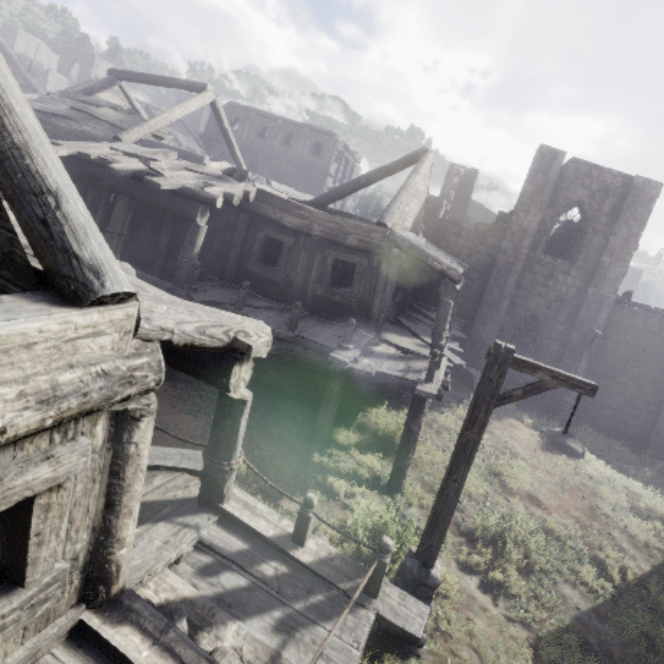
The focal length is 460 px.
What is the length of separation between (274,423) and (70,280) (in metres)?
9.17

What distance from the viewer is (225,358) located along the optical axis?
5.89 metres

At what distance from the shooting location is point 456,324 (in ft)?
66.4

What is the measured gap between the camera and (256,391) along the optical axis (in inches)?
548

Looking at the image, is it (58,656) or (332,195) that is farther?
(332,195)

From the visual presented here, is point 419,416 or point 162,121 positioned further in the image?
point 162,121

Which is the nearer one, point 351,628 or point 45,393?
point 45,393

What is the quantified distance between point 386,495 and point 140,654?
7672 mm

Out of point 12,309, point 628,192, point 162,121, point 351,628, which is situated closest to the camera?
point 12,309

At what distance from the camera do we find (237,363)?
5884mm

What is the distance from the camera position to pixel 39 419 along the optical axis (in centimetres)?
322

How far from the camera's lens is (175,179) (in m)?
12.3

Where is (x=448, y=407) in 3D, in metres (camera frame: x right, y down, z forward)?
(4.50, 2.83, 17.40)

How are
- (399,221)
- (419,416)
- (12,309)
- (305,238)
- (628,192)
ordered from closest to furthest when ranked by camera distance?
(12,309), (419,416), (305,238), (399,221), (628,192)

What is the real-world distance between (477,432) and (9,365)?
5.51 metres

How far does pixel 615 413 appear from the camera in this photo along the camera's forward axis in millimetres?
22150

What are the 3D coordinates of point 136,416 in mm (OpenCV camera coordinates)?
(-1568, 669, 4055)

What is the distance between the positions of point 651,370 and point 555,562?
15.2 metres

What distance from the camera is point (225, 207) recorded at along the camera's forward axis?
48.0ft

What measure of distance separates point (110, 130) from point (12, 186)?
1498cm

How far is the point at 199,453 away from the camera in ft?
25.6

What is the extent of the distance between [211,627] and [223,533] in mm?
1271

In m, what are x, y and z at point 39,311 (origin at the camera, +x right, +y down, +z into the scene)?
(-1.82, -0.15, 3.15)
